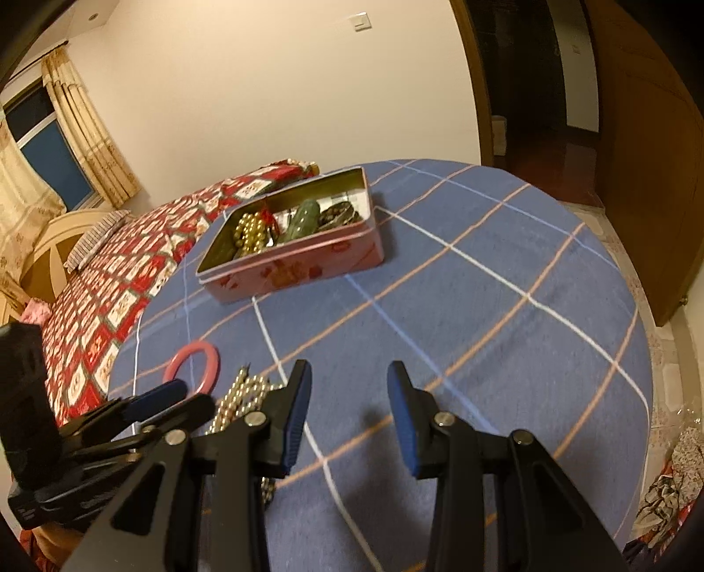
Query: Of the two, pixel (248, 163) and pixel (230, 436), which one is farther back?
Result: Pixel (248, 163)
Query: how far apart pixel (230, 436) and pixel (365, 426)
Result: Around 10.6cm
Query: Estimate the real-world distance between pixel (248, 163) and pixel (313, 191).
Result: Around 167.8cm
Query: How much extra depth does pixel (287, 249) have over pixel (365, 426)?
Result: Around 8.4cm
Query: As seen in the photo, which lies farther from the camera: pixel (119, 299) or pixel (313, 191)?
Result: Pixel (119, 299)
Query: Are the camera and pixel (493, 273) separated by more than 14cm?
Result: Yes
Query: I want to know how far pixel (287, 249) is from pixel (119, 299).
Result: Around 45.3cm
